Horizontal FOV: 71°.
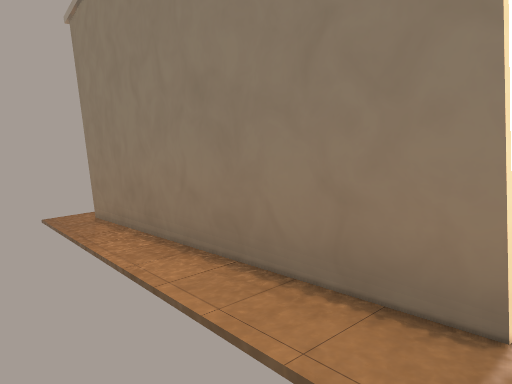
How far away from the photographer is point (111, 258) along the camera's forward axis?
3042 mm

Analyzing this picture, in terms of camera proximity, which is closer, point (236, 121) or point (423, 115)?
point (423, 115)

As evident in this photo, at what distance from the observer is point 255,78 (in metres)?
2.207

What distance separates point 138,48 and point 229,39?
63.08 inches

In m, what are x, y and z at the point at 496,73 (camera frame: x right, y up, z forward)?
(0.819, 0.403, 1.215)

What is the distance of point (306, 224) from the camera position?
6.642 ft

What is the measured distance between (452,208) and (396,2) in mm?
860

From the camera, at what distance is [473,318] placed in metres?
1.378

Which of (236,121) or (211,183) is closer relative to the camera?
(236,121)

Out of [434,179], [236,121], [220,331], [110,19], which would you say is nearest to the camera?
[434,179]

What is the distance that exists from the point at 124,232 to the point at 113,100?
5.270 feet

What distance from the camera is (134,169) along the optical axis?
4.083 metres

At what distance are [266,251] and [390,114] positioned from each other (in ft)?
3.940

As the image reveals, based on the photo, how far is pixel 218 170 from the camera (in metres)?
2.680

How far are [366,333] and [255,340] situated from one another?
0.456 meters

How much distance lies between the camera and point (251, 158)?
2344 mm

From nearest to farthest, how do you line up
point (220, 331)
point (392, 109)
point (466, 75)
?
point (466, 75) → point (392, 109) → point (220, 331)

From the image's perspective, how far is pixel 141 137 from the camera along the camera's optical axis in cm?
379.1

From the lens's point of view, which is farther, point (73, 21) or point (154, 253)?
point (73, 21)

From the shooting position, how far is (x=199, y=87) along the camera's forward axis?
2739mm

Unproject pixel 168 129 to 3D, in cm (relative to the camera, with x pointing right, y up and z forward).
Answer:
(-79.8, 57.0, 325.6)

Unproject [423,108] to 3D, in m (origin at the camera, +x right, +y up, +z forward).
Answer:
(0.668, 0.333, 1.424)

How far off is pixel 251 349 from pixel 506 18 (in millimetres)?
1510
